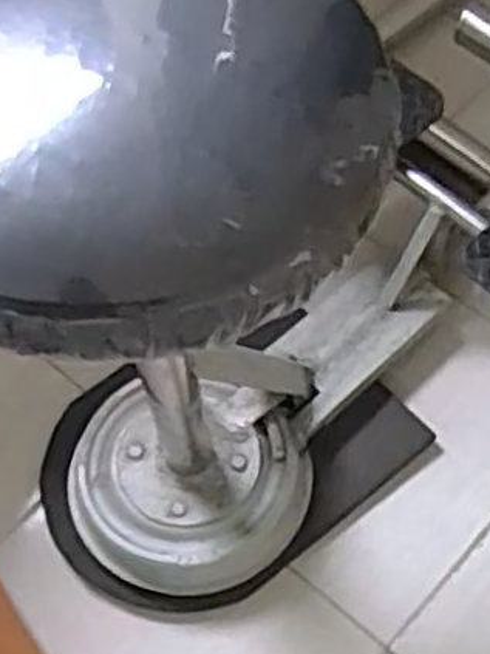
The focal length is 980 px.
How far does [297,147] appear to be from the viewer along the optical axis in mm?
572

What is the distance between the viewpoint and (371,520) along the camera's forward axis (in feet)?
3.52

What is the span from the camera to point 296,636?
1.02 m

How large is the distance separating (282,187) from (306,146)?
1.23 inches

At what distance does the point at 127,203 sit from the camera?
1.780 feet

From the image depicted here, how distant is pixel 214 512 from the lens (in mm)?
1017

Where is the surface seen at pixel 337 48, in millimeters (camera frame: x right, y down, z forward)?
(59, -175, 627)

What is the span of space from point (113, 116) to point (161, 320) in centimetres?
11.9

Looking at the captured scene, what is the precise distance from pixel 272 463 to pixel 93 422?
0.20 metres

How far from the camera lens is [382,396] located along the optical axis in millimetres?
1126

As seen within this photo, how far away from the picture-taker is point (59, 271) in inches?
21.02

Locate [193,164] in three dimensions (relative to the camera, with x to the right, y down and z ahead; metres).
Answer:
(-0.028, -0.091, 0.560)

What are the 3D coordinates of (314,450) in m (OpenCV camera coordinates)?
(0.078, 0.139, 1.087)

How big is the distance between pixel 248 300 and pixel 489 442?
63.4 centimetres

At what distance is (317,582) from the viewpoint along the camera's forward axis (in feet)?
3.44

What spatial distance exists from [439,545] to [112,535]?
35.3 centimetres

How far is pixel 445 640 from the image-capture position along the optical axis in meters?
1.00
